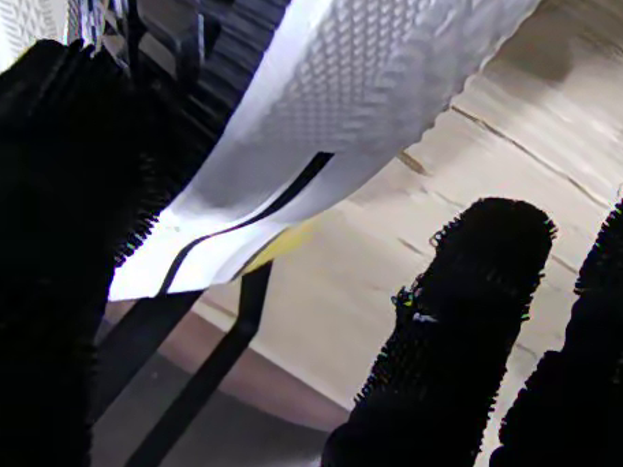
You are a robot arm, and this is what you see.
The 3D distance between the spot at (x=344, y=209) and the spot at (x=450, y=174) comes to 2.4 in.
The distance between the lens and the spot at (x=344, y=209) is 10.1 in.
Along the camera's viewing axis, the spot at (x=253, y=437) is 18.7 in out.
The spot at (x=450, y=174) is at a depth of 8.0 in.
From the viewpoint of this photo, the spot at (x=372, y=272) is 11.3 in away.
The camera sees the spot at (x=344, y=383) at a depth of 16.8 in.
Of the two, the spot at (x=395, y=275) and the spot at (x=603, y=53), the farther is the spot at (x=395, y=275).
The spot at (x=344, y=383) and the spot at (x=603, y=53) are 12.5 in apart.
